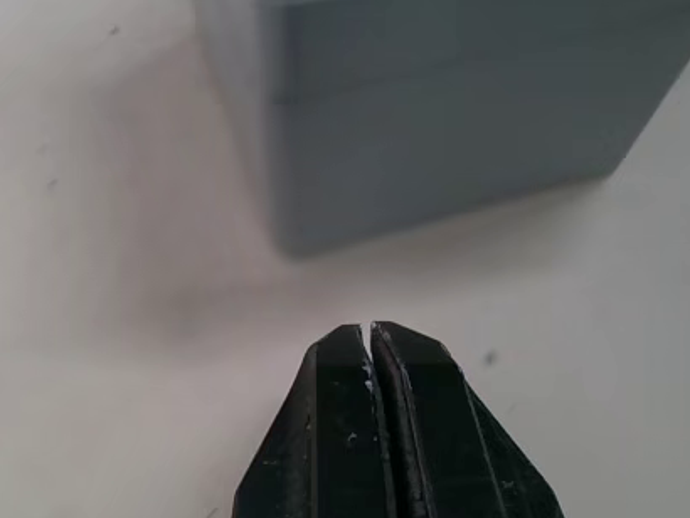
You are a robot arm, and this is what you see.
sensor-to-spot at pixel (x=253, y=290) distance	12 cm.
farther object (the spot at pixel (x=414, y=24) | the spot at pixel (x=514, y=98))	The spot at pixel (x=514, y=98).
distance camera to the spot at pixel (x=320, y=402)	7 cm.
the spot at pixel (x=413, y=73) or the spot at pixel (x=271, y=280) in front	The spot at pixel (x=413, y=73).
the spot at pixel (x=81, y=256) camera depth	12 cm.
true distance the spot at pixel (x=81, y=256) to the spot at pixel (x=414, y=24)	7 cm.
